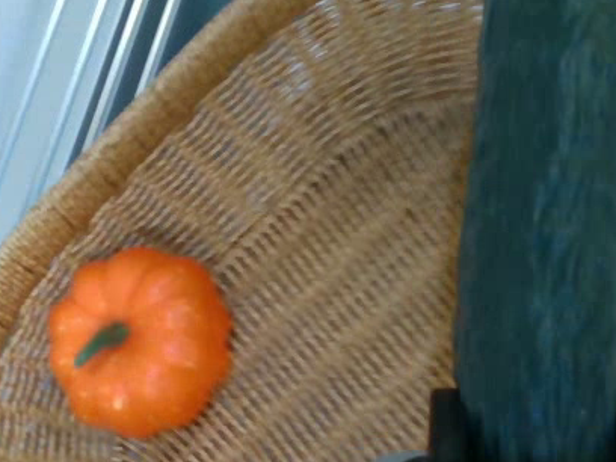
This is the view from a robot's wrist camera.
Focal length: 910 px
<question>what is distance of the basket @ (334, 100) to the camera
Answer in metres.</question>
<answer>0.424</answer>
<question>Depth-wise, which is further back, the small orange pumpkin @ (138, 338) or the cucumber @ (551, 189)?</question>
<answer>small orange pumpkin</answer>
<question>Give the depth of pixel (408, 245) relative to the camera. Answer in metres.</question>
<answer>0.404</answer>
